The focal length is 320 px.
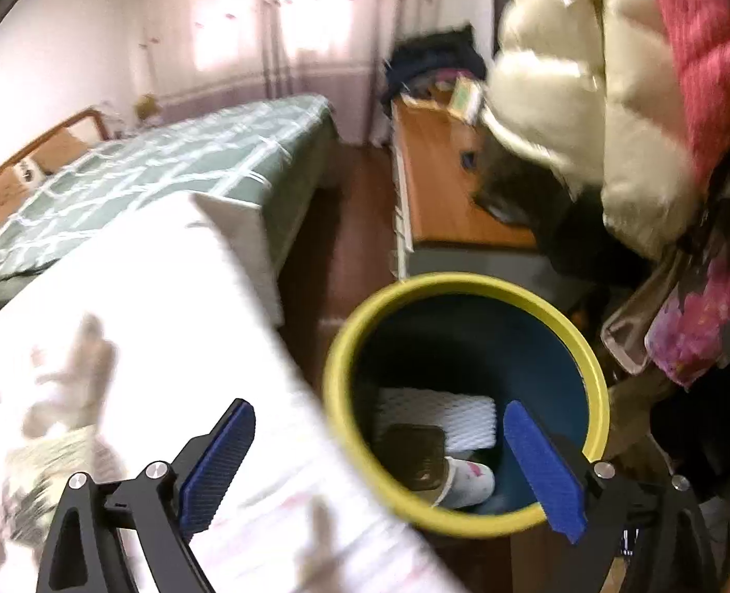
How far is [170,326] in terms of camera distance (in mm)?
205

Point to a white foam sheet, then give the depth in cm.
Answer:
[436,417], 32.6 cm

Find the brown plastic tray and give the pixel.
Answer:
(415,455)

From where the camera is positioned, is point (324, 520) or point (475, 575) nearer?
point (324, 520)

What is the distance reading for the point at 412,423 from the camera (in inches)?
12.50

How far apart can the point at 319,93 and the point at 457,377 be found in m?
2.779

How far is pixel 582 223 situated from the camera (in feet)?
1.082

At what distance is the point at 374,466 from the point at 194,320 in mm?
161

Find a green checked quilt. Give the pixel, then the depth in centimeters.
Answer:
(172, 157), 114.3 centimeters

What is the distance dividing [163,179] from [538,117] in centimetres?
116.1

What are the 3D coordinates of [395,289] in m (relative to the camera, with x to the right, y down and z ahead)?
(0.027, -0.006, 0.290)

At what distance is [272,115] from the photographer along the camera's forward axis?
1446mm

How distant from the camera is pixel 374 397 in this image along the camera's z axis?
0.311 metres

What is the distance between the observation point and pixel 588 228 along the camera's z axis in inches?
12.93

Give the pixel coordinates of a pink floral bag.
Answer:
[700, 328]

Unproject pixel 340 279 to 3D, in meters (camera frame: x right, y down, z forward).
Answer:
(-0.113, -0.078, 1.476)

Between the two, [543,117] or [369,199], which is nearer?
[543,117]

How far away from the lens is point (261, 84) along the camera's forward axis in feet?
7.556

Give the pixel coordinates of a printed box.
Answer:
(42,474)

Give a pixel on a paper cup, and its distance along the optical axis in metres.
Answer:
(467, 486), 0.289 metres

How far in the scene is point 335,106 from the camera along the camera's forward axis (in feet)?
7.901

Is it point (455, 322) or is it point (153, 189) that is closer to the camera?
point (455, 322)

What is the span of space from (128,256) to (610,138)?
0.464 m
